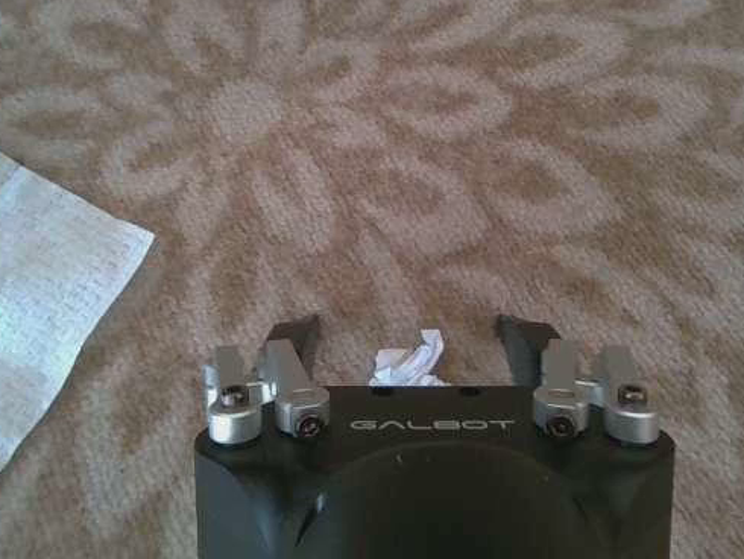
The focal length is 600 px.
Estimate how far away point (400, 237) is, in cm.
24.3
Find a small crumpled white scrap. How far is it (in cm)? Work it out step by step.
Pixel: (409, 359)
Opposite edges: (377, 356), (439, 356)
Apparent size = 439 − 377 = 62 px
Physical size ≈ 2.4 cm
Distance from the camera = focal length × physical size ÷ apparent size = 600 × 2.4 ÷ 62 = 23.2 cm
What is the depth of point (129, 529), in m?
0.204
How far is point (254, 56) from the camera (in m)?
0.271
